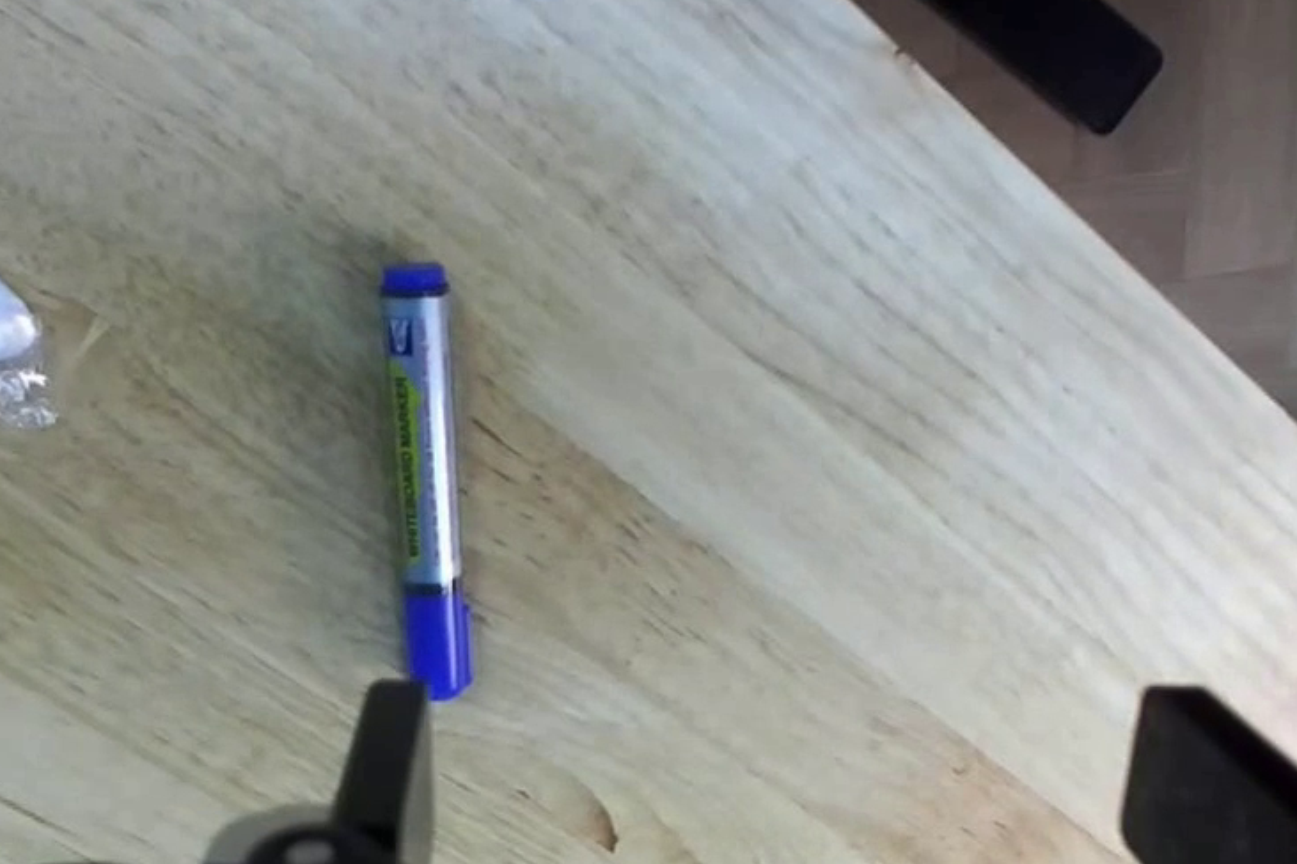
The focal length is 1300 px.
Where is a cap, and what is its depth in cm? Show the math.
Position in the image: (439, 632)
Edges: (434, 589), (443, 699)
Span in pixels = sqrt((443 - 434)^2 + (699 - 589)^2) = 110 px
True span: about 3.5 cm
Depth = focal length * true span / span in pixels = 1300 * 3.5 / 110 = 41.4 cm
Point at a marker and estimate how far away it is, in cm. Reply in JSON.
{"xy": [416, 291], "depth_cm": 34.8}
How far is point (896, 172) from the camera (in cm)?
36.0
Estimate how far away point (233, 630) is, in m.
0.40
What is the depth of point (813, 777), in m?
0.43
